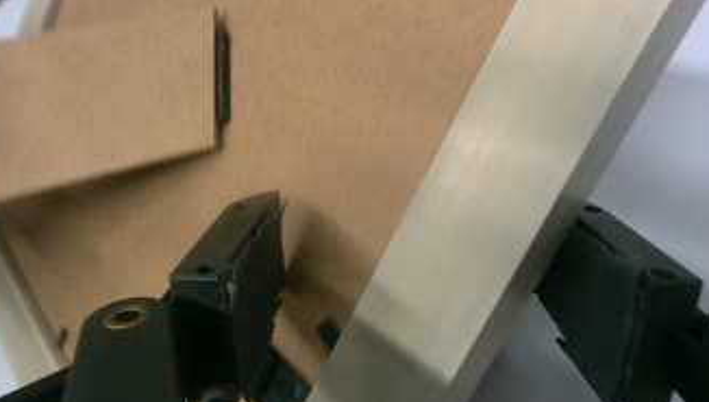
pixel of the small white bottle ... small white bottle not visible
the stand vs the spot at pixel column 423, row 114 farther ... the stand
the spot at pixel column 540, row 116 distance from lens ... 0.076 meters
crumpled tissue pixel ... can't see any crumpled tissue
